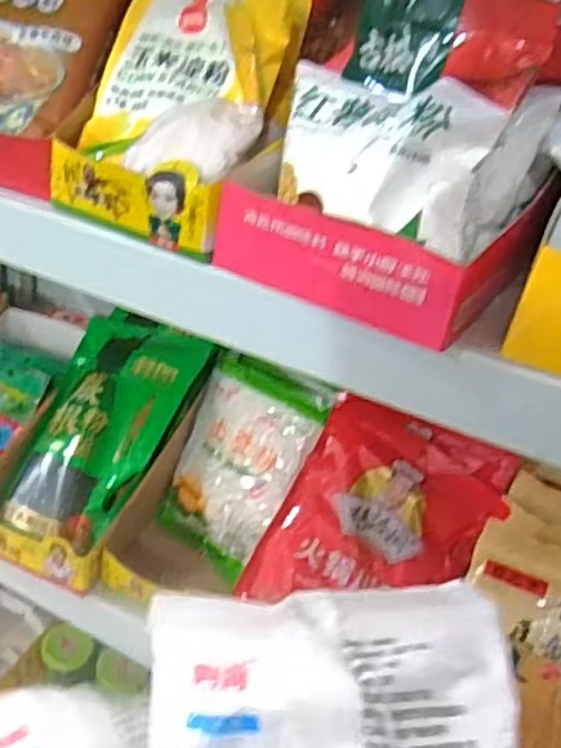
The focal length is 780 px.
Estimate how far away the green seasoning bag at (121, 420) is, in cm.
79.4
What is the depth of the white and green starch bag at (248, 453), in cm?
78.5
